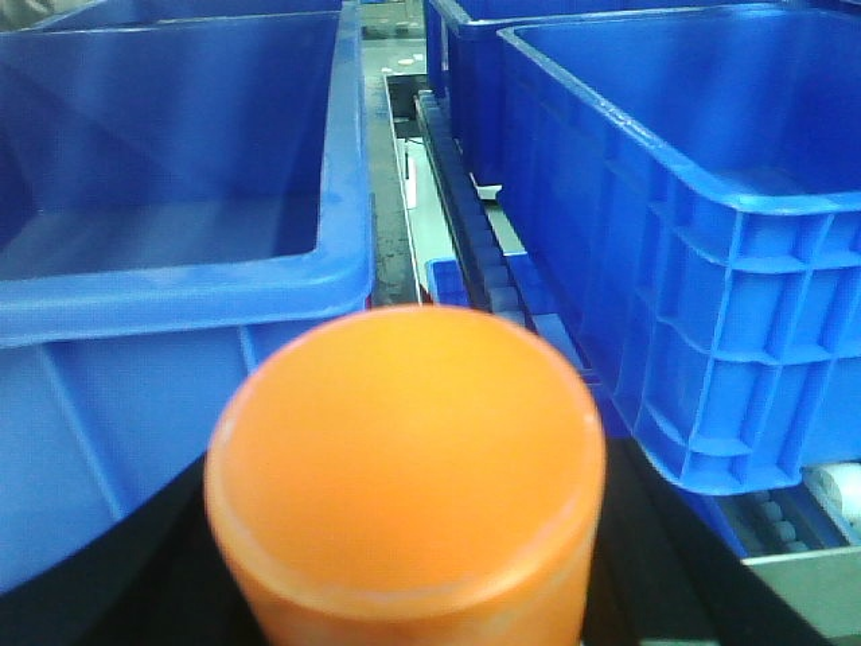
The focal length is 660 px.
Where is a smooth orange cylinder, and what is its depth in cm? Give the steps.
Pixel: (402, 431)
Endpoints: (205, 475), (604, 475)
Apparent size = 604 - 205 = 399 px
Real size: about 4.6 cm
Depth = focal length * real size / apparent size = 660 * 4.6 / 399 = 7.6 cm
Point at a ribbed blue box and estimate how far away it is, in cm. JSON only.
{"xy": [728, 296], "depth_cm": 26.7}
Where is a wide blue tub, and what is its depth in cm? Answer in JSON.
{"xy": [175, 288], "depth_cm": 19.4}
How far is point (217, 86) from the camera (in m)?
0.596
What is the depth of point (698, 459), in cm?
31.7
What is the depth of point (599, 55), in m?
0.598
